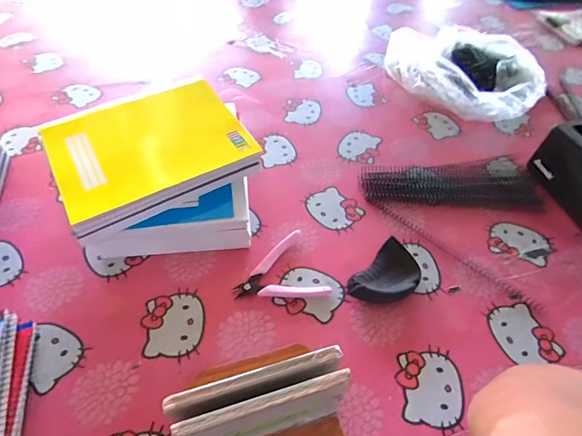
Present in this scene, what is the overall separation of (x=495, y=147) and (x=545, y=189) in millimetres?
127

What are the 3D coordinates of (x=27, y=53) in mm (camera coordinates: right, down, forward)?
(-582, -363, 813)

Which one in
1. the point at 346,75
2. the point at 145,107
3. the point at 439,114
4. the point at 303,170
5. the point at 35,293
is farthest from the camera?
the point at 346,75

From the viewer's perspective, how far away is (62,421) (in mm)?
381

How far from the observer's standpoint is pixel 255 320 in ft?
1.487

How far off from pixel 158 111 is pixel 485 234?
1.693 ft

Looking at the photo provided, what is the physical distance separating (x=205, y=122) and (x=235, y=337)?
302 millimetres

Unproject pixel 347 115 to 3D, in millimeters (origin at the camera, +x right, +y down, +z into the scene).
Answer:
(110, -199, 715)

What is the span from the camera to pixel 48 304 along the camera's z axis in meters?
0.455

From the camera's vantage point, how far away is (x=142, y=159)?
488 mm

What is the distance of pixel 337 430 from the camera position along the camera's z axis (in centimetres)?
38.0

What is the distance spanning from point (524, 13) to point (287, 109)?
80.1cm

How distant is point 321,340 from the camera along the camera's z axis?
0.439 metres

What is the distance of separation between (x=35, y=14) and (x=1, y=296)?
2.743ft

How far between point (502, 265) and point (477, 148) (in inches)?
9.98

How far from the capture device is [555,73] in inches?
33.48

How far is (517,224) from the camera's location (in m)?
0.555

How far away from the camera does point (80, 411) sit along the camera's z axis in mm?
386

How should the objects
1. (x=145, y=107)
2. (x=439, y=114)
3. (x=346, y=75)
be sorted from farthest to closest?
1. (x=346, y=75)
2. (x=439, y=114)
3. (x=145, y=107)

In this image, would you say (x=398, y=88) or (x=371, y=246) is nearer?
(x=371, y=246)

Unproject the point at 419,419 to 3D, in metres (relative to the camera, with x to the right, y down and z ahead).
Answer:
(0.137, 0.216, 0.395)

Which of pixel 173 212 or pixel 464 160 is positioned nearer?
pixel 173 212

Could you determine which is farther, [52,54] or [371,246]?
[52,54]
